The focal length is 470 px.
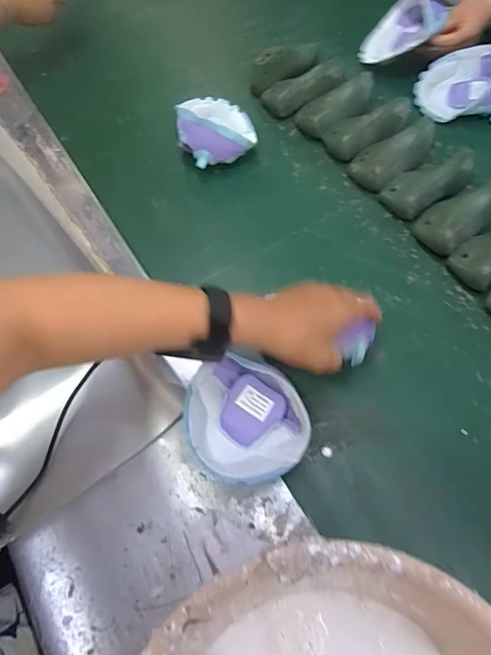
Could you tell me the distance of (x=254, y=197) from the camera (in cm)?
70.6

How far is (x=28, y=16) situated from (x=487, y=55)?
2.561ft

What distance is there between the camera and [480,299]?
60.5 cm

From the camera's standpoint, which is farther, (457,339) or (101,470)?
(457,339)

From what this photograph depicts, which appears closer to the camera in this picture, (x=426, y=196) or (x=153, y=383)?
(x=153, y=383)

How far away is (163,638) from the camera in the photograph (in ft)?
1.062

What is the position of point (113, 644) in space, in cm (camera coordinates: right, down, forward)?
(-11.6, 27.6, 42.8)

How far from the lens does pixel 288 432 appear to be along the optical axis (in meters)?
0.496

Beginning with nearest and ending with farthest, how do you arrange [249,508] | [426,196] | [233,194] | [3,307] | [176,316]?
[3,307]
[176,316]
[249,508]
[426,196]
[233,194]

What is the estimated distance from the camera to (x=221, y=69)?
919 mm

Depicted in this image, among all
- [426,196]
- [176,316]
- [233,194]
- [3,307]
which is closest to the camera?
[3,307]

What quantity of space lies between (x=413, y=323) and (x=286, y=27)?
0.674 m

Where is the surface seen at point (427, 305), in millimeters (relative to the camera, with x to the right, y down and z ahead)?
(235, -29, 602)

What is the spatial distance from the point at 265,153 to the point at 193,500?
1.735 ft

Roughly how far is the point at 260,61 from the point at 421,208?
14.86 inches

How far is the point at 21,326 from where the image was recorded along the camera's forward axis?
0.323 meters

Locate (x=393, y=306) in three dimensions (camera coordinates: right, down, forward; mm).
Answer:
(192, -28, 605)

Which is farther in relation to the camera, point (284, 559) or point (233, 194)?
point (233, 194)

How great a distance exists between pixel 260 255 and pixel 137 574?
40.6 centimetres

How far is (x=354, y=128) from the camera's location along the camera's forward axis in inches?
28.04

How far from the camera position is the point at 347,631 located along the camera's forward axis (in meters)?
0.393

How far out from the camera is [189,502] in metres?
0.479

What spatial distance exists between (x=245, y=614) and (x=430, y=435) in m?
0.270
